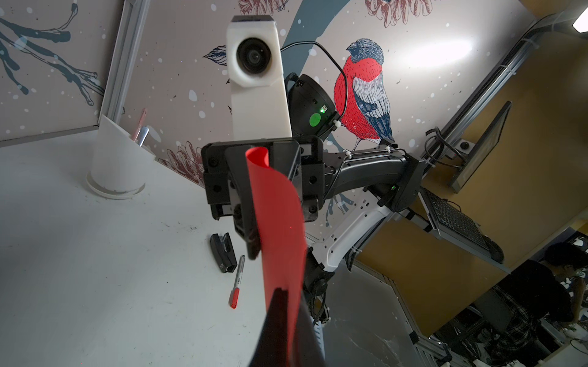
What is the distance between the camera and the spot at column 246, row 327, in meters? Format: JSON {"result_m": 0.434}
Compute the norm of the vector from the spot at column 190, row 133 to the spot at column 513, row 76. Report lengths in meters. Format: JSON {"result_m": 1.083}
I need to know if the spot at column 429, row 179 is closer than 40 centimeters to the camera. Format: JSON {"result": false}
